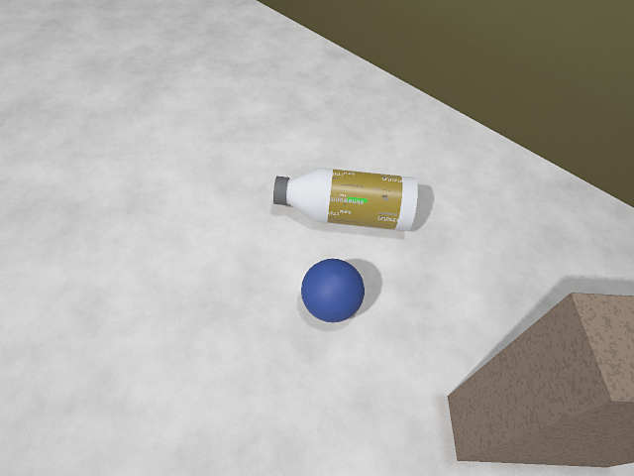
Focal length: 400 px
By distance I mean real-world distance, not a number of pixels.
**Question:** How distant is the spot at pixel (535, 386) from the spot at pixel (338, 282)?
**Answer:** 0.16 meters

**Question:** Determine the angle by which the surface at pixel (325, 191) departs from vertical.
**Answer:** 55°

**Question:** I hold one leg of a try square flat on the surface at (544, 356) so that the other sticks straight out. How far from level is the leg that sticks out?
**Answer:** 0°

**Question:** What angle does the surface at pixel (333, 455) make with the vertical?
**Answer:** 90°

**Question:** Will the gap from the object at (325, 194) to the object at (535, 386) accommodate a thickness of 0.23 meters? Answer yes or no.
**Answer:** no

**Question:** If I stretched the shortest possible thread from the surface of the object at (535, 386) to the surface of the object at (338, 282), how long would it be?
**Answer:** 0.10 meters

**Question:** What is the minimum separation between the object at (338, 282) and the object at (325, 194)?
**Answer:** 0.06 meters

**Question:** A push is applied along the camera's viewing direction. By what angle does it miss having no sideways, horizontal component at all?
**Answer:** 36°

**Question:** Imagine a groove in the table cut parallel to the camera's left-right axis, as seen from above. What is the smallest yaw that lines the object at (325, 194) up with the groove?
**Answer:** 6°

